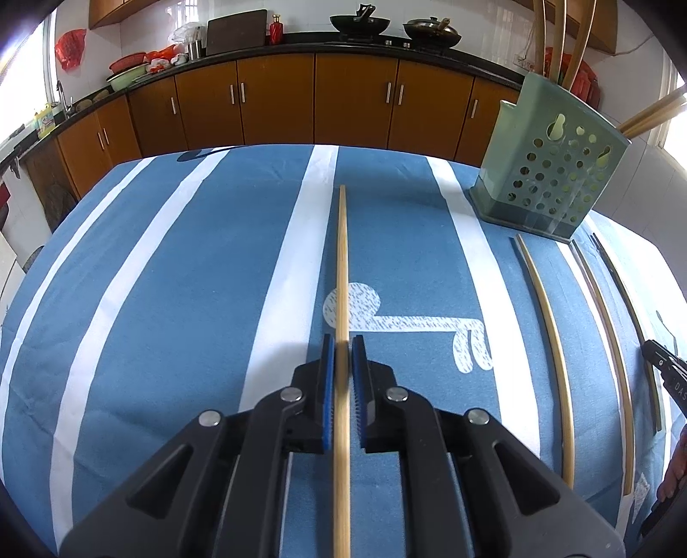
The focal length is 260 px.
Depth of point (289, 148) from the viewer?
~27.3 centimetres.
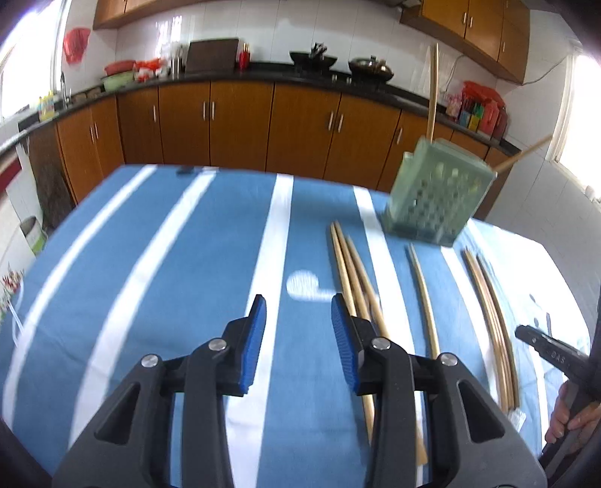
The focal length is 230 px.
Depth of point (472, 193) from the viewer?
~24.3 centimetres.
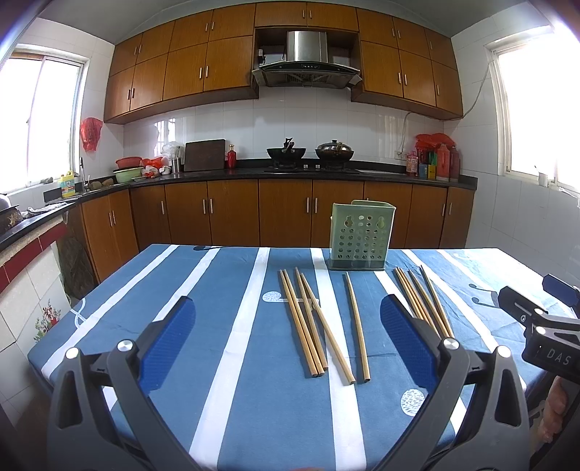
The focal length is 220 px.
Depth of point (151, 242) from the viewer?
~166.0 centimetres.
